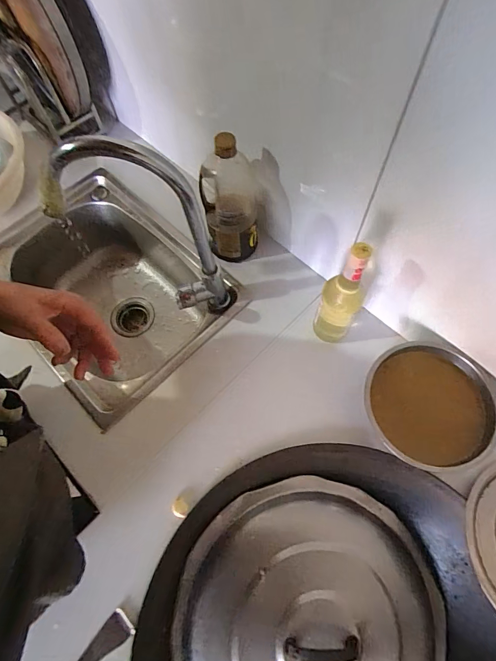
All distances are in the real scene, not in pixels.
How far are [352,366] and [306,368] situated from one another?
0.08m

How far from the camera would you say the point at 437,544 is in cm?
62.0

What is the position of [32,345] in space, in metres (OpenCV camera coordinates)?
(-0.407, 0.029, 0.698)

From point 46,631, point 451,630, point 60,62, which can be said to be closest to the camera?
point 46,631

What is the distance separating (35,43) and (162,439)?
0.83m

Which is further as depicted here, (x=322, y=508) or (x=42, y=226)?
(x=42, y=226)

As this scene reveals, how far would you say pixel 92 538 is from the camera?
0.57m

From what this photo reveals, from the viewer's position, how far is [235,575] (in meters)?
0.57

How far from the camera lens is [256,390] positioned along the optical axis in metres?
0.67

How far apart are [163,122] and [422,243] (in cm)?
83.1

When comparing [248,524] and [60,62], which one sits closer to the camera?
[248,524]

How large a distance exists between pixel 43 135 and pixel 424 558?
4.192 feet

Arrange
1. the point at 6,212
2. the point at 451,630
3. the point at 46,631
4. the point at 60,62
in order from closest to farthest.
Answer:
the point at 46,631 < the point at 451,630 < the point at 60,62 < the point at 6,212

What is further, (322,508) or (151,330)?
(151,330)

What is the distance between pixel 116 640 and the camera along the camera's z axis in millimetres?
526

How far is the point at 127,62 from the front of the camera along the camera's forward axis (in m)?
0.95

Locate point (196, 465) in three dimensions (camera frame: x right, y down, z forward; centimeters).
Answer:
(-8.6, 22.7, 61.7)

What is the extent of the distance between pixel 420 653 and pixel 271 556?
279 mm

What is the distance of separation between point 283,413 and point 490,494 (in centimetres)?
35.1

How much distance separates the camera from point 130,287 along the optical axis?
3.295 feet

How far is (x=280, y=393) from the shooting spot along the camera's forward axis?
0.67 metres

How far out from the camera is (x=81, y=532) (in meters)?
0.58

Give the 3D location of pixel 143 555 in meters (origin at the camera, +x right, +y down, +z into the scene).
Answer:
(-0.161, 0.346, 0.565)
